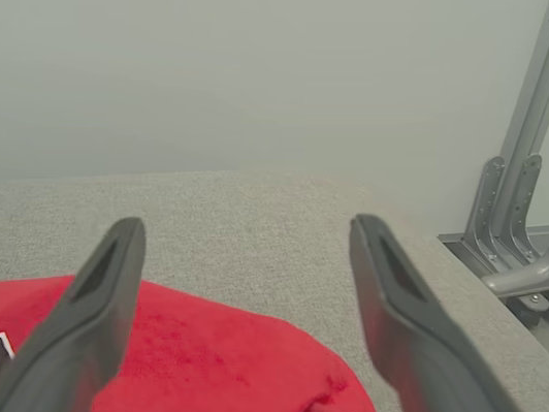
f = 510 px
Q: please estimate depth for the point at 259,241
A: 31 in
B: 15 in
A: B: 15 in
Q: Between the point at 120,407 and the point at 188,31, which is further from where the shot was taken?
A: the point at 188,31
B: the point at 120,407
A: A: the point at 188,31
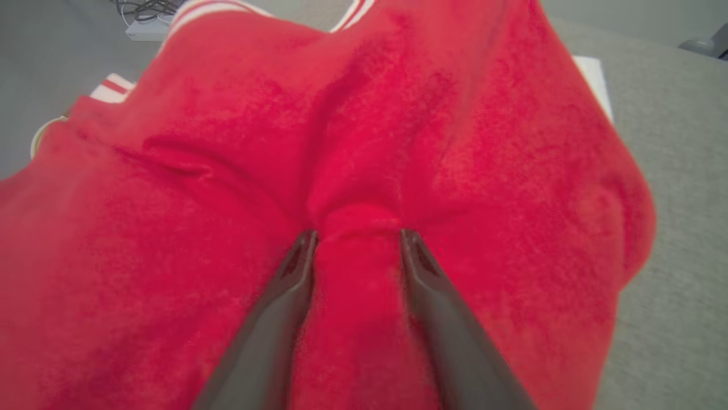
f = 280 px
Q: please estimate depth for the point at 568,29
A: 1 in
B: 2 in
C: 3 in
D: 7 in
A: D: 7 in
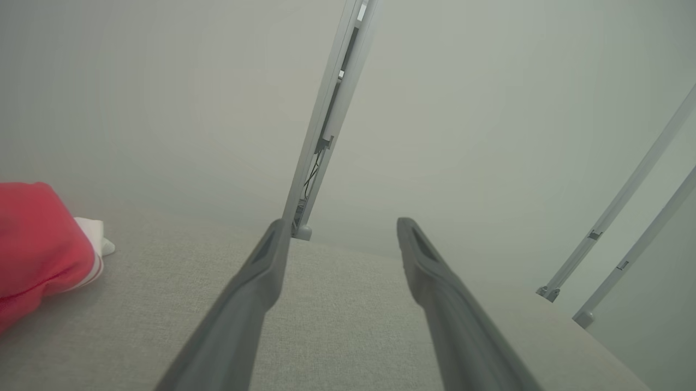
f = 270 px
Q: please estimate depth for the point at 647,217
A: 55 in
B: 33 in
A: B: 33 in
